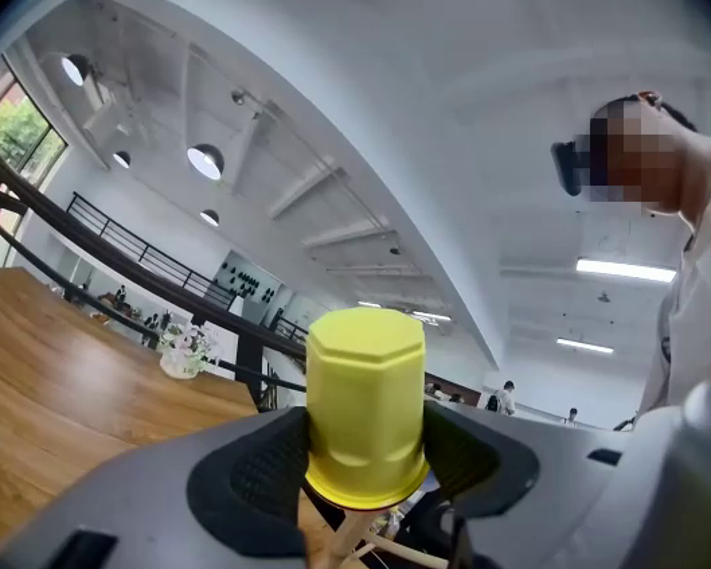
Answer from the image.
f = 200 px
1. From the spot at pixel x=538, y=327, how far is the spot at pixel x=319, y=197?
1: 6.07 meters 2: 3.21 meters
1
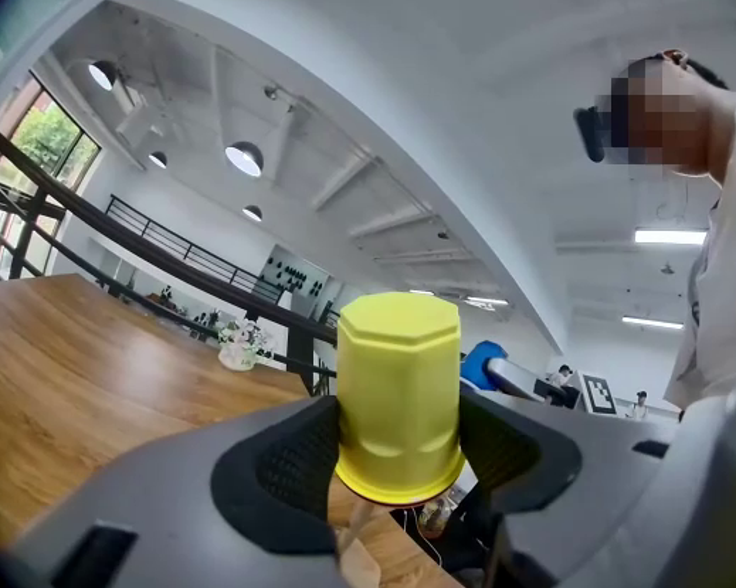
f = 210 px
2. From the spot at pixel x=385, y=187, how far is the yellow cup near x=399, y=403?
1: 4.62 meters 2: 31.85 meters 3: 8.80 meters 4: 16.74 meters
1
